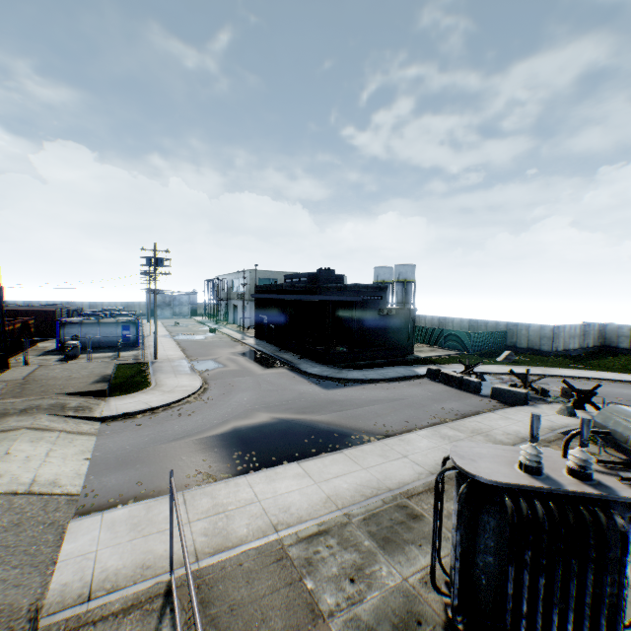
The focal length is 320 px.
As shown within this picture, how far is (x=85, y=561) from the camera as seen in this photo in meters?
6.79

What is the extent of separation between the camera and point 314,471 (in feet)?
34.4

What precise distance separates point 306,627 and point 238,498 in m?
4.04

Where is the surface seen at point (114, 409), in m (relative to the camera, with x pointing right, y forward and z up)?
(-9.89, 15.55, -4.64)

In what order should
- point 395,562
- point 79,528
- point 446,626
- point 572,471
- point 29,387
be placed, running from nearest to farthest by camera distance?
1. point 572,471
2. point 446,626
3. point 395,562
4. point 79,528
5. point 29,387

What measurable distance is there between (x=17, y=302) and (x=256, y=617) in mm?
84342

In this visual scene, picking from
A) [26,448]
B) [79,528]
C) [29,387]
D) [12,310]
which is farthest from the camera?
[12,310]

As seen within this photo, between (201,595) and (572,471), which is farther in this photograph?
(201,595)

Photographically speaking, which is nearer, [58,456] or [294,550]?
[294,550]

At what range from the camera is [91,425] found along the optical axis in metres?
13.9

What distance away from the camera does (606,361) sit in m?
30.9

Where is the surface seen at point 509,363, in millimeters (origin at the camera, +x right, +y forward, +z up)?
(18470, 30078, -4559)

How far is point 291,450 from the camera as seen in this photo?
12344 millimetres

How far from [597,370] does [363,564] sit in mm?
32310

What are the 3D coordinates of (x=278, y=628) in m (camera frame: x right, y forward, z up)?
(-0.65, 5.53, -5.48)

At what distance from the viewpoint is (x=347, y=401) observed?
18.2 meters

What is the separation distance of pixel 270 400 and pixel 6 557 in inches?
477

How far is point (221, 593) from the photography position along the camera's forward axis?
6156 millimetres

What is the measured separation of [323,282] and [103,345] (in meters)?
24.1

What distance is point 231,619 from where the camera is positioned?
5.66 meters

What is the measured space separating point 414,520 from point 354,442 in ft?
16.2

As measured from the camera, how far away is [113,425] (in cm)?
1419

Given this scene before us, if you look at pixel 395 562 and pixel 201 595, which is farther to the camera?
pixel 395 562
